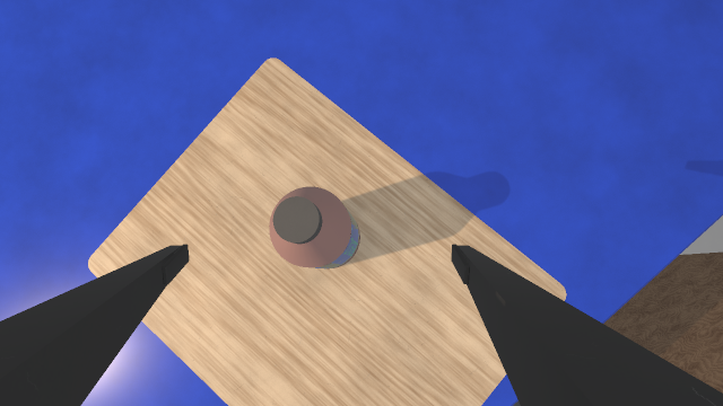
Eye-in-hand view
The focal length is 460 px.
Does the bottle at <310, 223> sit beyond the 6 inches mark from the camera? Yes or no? Yes
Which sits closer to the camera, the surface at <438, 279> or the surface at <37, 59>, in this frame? surface at <438, 279>
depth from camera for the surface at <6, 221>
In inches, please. 18.5
